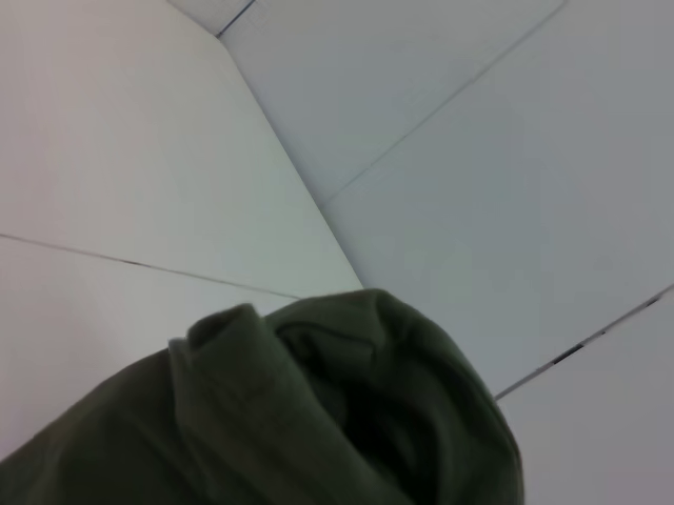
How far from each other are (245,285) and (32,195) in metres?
0.230

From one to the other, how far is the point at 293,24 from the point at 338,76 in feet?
0.438

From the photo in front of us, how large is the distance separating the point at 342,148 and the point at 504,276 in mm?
322

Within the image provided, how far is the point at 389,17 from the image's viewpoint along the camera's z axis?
978mm

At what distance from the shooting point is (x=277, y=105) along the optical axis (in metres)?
1.063

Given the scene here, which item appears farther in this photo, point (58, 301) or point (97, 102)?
point (97, 102)

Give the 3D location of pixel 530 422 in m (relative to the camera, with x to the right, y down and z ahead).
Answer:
(0.248, 0.206, 0.802)

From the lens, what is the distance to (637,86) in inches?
31.42

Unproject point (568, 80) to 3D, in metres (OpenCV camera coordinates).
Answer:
(0.309, -0.229, 0.840)

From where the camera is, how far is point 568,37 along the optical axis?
84.8cm

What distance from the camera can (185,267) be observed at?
570 millimetres

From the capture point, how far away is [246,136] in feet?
3.057

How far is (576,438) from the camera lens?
77.4 centimetres

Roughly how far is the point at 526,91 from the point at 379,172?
230 mm

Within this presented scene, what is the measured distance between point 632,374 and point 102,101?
0.657 metres

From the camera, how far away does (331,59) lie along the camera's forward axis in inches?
40.19

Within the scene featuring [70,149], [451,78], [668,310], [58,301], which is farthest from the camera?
[451,78]

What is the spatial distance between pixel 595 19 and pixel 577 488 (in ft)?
1.928

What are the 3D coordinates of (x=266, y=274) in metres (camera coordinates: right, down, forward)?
(-0.068, 0.019, 0.695)

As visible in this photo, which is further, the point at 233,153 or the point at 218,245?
the point at 233,153

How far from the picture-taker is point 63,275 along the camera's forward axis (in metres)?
0.439

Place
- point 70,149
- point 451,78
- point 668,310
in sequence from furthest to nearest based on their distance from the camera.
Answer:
point 451,78 → point 668,310 → point 70,149

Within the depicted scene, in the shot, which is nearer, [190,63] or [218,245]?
[218,245]
